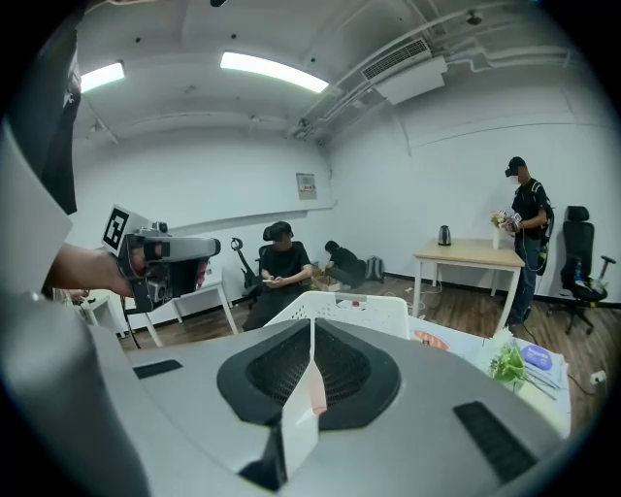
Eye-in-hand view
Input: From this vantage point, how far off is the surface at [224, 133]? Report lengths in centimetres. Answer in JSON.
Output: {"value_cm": 191.6}
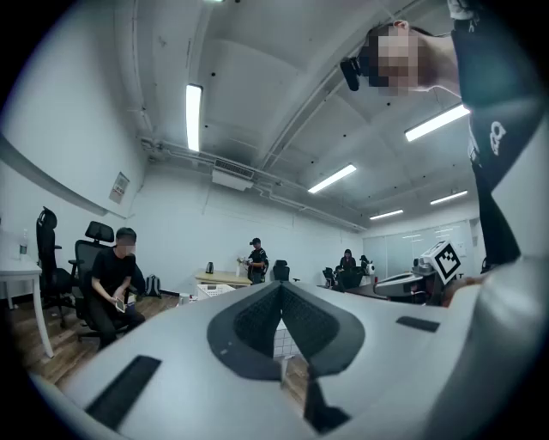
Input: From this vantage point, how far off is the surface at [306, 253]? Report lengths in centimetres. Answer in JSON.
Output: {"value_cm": 406.9}
